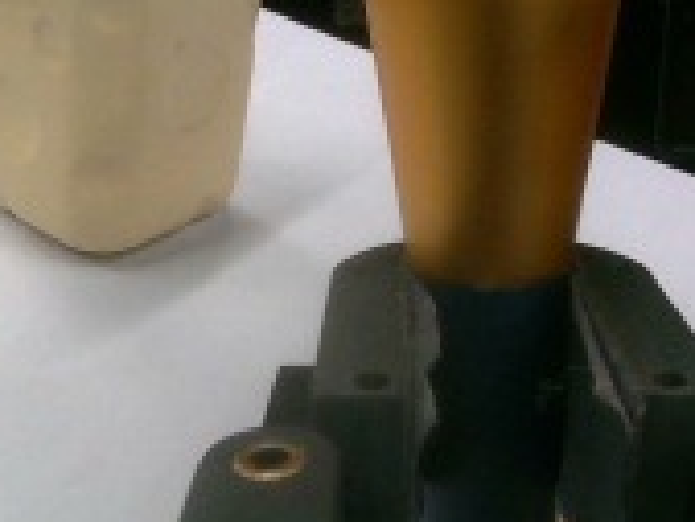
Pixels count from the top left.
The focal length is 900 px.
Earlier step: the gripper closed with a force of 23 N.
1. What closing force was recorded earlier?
23 N
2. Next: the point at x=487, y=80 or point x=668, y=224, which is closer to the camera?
point at x=487, y=80
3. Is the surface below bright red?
No, it's white.
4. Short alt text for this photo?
Gripper around a tapered object on a white surface
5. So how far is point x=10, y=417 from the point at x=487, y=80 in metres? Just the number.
0.21
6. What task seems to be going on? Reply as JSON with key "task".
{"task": "grasping or holding a golden-brown tapered object"}
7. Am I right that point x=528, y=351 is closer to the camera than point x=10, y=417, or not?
Yes
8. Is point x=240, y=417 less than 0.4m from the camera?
Yes
